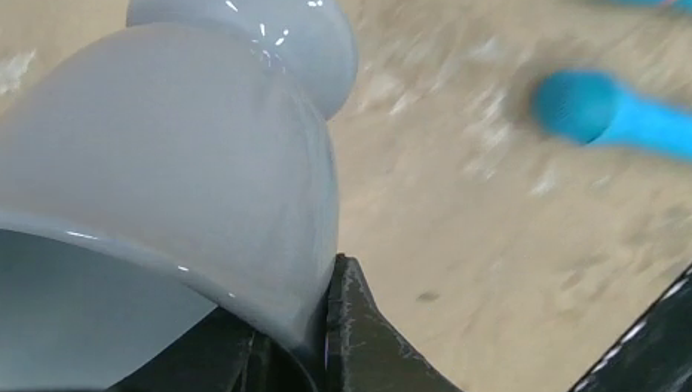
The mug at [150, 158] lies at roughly 10 cm from the camera.
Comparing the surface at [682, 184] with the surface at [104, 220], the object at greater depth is the surface at [682, 184].
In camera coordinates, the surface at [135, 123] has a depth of 11 cm.
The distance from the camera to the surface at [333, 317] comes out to 11 cm.
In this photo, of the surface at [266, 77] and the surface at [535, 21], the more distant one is the surface at [535, 21].
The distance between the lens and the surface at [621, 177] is 46 cm.
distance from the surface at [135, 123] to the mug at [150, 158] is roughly 1 cm
